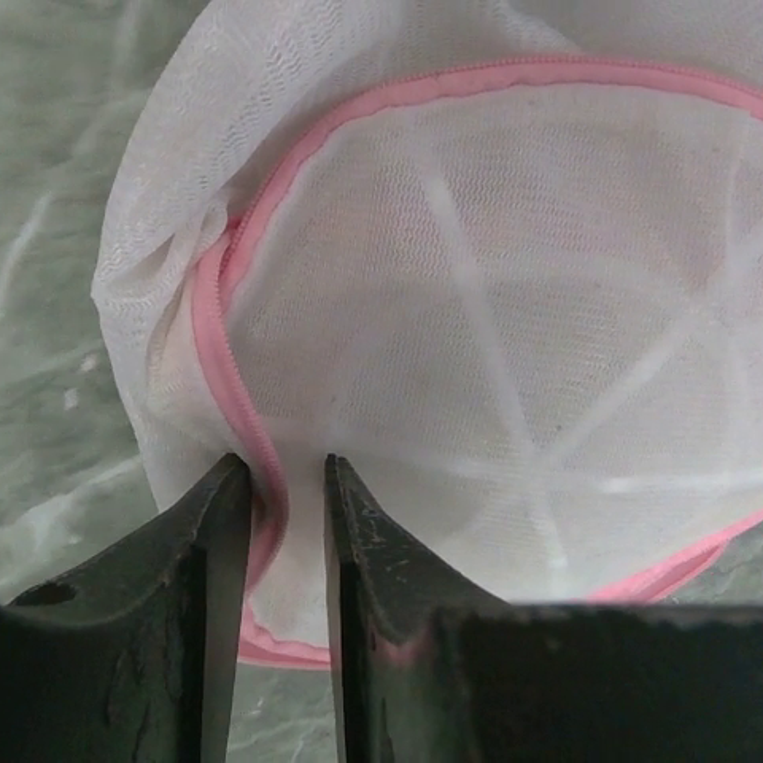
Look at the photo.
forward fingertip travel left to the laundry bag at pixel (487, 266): 0.5 in
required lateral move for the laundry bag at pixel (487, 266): Right
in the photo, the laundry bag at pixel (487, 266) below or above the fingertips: Above
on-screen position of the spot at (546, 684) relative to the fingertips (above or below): Below
